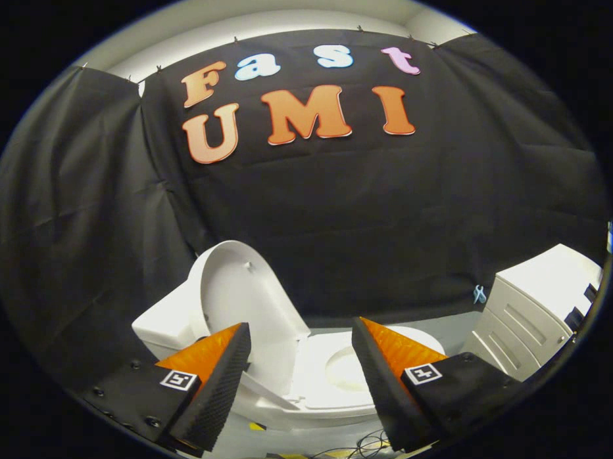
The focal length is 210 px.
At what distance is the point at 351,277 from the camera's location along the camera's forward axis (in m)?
1.161

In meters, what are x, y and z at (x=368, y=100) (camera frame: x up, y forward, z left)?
(0.734, 0.824, -0.313)

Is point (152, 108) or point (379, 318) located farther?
point (379, 318)

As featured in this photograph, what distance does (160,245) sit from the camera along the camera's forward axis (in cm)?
94.3

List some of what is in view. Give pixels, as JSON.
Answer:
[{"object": "tank", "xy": [161, 326]}, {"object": "white toilet", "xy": [326, 396]}]

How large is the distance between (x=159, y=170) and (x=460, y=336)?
2.160 m

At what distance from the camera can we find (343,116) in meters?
0.860

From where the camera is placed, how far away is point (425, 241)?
1024mm

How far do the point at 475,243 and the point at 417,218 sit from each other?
0.463m

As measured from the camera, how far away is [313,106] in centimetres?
84.6

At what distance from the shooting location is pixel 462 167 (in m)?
0.858

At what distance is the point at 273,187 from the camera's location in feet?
3.297

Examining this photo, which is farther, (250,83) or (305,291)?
(305,291)

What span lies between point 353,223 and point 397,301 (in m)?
0.683

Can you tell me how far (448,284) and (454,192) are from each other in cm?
65.5

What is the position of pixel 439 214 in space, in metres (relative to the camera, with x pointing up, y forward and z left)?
(0.097, 0.964, -0.705)

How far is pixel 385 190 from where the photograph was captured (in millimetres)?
963
